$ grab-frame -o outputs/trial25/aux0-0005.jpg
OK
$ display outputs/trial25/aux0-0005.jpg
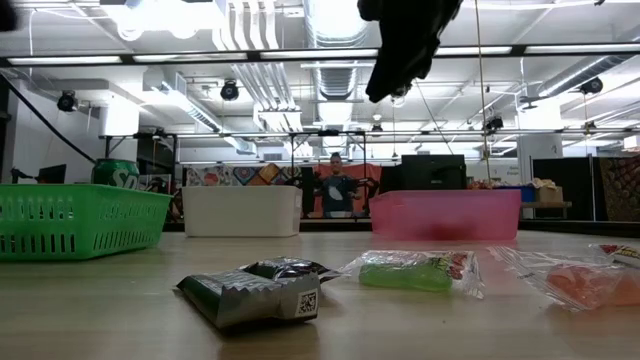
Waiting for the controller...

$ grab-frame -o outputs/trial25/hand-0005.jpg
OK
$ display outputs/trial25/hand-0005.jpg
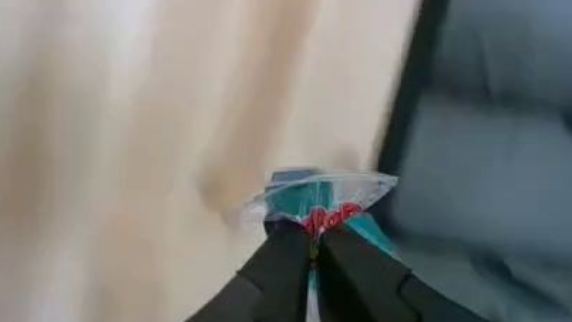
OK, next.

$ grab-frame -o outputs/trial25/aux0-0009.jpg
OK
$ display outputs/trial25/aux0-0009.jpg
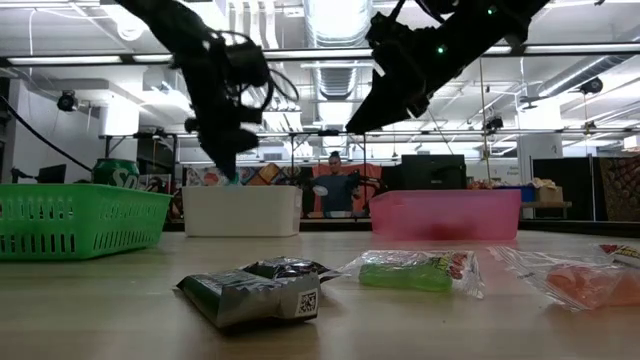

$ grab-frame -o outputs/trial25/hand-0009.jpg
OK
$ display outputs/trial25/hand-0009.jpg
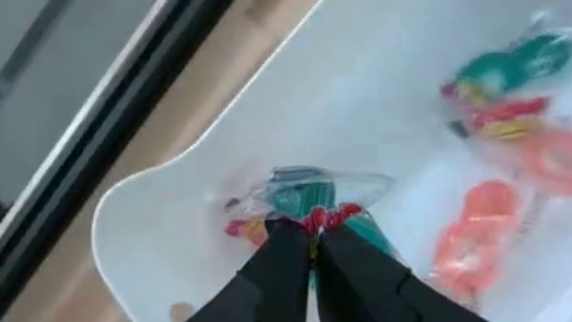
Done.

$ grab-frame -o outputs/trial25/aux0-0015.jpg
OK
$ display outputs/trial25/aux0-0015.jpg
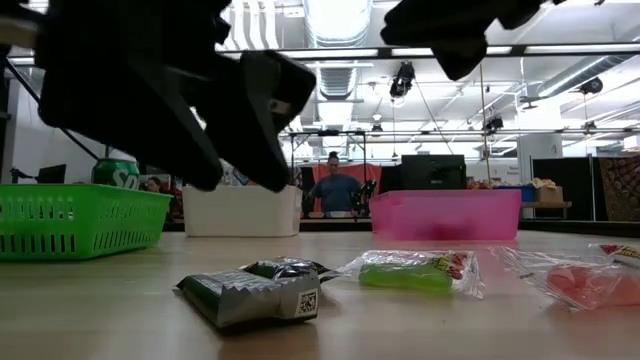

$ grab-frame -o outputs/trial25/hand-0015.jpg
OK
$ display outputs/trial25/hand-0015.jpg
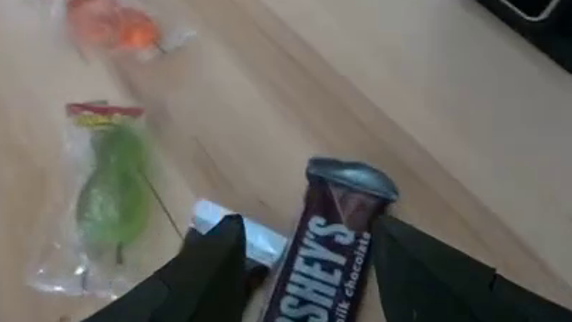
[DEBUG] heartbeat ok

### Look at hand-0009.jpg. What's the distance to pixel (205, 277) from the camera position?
188 mm.

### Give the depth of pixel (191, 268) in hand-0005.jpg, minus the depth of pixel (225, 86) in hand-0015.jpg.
51 mm.

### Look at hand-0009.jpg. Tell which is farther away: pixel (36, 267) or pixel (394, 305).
Pixel (36, 267).

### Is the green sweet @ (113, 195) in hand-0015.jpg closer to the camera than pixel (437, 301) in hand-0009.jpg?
Nope.

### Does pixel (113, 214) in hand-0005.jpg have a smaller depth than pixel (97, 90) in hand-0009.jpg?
Yep.

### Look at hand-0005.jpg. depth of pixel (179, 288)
232 mm.

